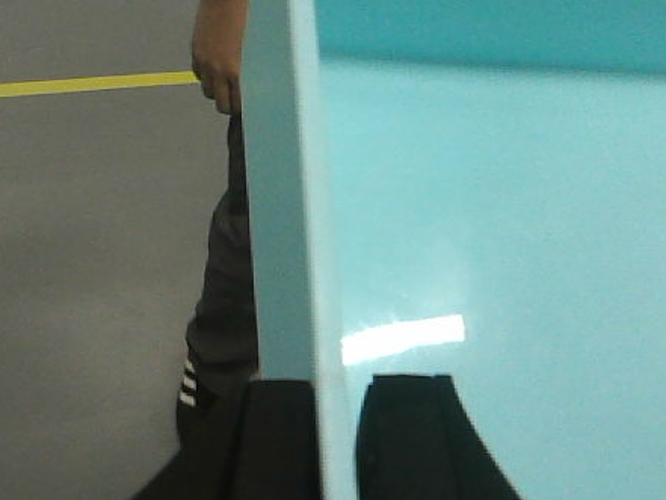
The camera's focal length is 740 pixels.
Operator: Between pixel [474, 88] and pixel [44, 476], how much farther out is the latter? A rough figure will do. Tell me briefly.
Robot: Roughly 42 in farther from the camera.
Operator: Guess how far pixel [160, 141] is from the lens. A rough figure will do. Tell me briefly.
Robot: Roughly 68 in.
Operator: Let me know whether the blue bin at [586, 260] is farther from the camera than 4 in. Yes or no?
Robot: yes
